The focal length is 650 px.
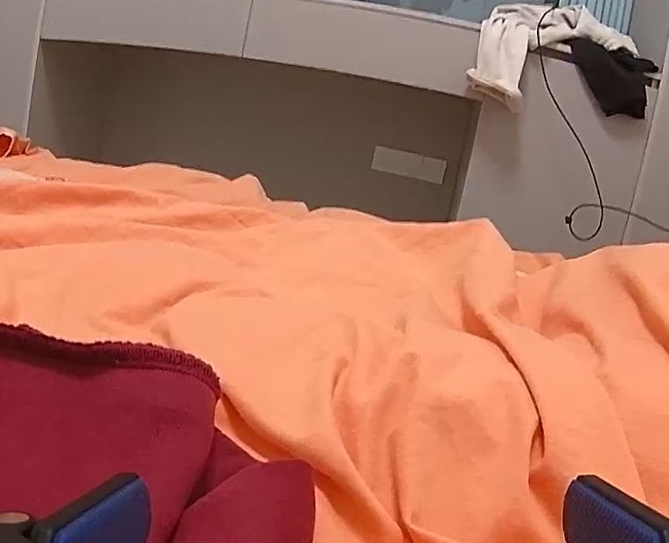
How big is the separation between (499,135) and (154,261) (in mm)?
1403

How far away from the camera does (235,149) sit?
2.349 metres

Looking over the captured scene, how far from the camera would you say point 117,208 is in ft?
2.031

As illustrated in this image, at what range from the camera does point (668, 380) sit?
0.317m

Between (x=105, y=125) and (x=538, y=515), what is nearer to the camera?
(x=538, y=515)

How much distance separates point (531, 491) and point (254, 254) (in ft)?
1.130

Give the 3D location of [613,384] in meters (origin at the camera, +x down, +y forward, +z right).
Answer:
(0.057, 0.314, 0.146)

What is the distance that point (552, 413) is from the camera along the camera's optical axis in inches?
11.46

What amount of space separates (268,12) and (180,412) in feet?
5.537

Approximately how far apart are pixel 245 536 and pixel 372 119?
217.2 centimetres

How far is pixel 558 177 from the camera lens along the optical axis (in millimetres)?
1692

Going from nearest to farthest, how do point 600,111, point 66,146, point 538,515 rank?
point 538,515
point 600,111
point 66,146

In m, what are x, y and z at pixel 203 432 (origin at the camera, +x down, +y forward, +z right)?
(0.061, 0.239, -0.050)

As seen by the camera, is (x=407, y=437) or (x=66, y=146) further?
(x=66, y=146)

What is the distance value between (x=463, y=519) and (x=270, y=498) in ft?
0.302

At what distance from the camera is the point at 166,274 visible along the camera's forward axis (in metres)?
0.450

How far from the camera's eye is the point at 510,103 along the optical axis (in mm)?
1637

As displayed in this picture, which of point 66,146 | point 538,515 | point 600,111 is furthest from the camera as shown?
point 66,146

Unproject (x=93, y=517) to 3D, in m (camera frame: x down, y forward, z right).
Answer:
(0.043, 0.103, -0.043)

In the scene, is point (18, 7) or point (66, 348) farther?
point (18, 7)

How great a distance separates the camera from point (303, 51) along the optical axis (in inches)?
68.80

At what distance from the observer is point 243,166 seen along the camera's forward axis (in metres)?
2.361

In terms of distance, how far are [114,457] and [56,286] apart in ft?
0.716
